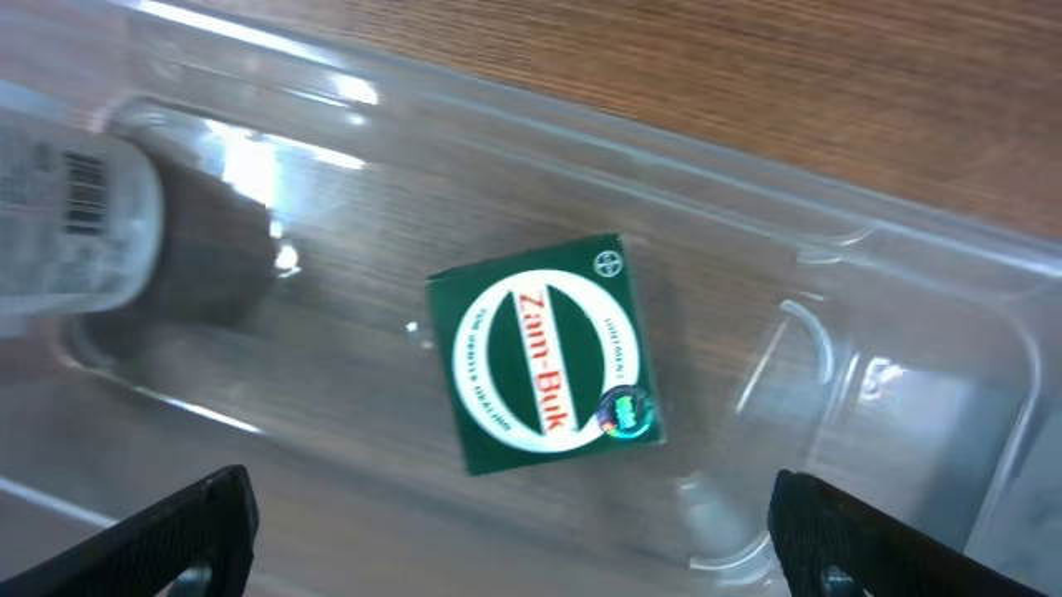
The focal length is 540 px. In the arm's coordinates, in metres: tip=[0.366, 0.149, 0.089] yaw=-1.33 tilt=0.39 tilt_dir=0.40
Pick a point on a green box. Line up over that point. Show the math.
Green box: at (548, 367)
Spot straight below the gripper: (541, 402)
Offset right in the picture ≈ 0.002 m
Offset up in the picture ≈ 0.011 m
Picture right, in the arm's axes = (cos(yaw), sin(yaw)) = (cos(-1.33), sin(-1.33)) = (0.238, -0.971)
Picture up, in the arm's axes = (-sin(yaw), cos(yaw)) = (0.971, 0.238)
Move = offset right × picture right + offset up × picture up = 0.002 × (0.238, -0.971) + 0.011 × (0.971, 0.238) = (0.011, 0.001) m
Goal = tip + move = (0.366, 0.149) + (0.011, 0.001) = (0.377, 0.150) m
Length of the move = √(0.011² + 0.001²) = 0.011 m
Lined up already (within 0.02 m)? 0.011 < 0.02, so yes
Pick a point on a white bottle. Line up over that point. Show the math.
White bottle: at (78, 179)
Spot straight below the gripper: (541, 402)
Offset right in the picture ≈ -0.146 m
Offset up in the picture ≈ 0.068 m
Picture right, in the arm's axes = (cos(yaw), sin(yaw)) = (cos(-1.33), sin(-1.33)) = (0.238, -0.971)
Picture up, in the arm's axes = (-sin(yaw), cos(yaw)) = (0.971, 0.238)
Move = offset right × picture right + offset up × picture up = -0.146 × (0.238, -0.971) + 0.068 × (0.971, 0.238) = (0.031, 0.158) m
Goal = tip + move = (0.366, 0.149) + (0.031, 0.158) = (0.397, 0.307) m
Length of the move = √(0.031² + 0.158²) = 0.161 m
Lined up already (within 0.02 m)? 0.161 ≥ 0.02, so no
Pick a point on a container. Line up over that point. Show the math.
Container: at (853, 322)
Spot straight below the gripper: (541, 402)
Offset right in the picture ≈ 0.105 m
Offset up in the picture ≈ 0.023 m
Picture right, in the arm's axes = (cos(yaw), sin(yaw)) = (cos(-1.33), sin(-1.33)) = (0.238, -0.971)
Picture up, in the arm's axes = (-sin(yaw), cos(yaw)) = (0.971, 0.238)
Move = offset right × picture right + offset up × picture up = 0.105 × (0.238, -0.971) + 0.023 × (0.971, 0.238) = (0.047, -0.096) m
Goal = tip + move = (0.366, 0.149) + (0.047, -0.096) = (0.413, 0.053) m
Length of the move = √(0.047² + (-0.096)²) = 0.107 m
Lined up already (within 0.02 m)? 0.107 ≥ 0.02, so no
